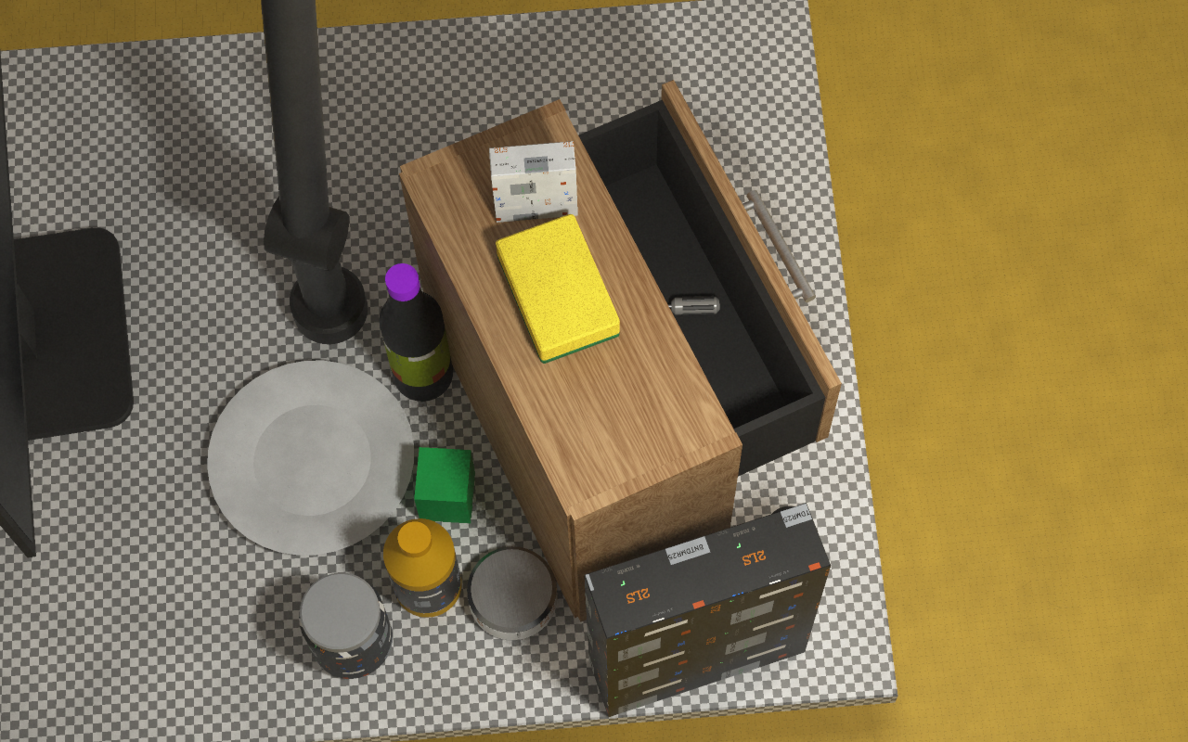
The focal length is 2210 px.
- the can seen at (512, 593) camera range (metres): 2.1
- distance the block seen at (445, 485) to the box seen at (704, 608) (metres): 0.4
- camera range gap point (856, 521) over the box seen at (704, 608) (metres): 0.3
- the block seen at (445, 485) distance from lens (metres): 2.1
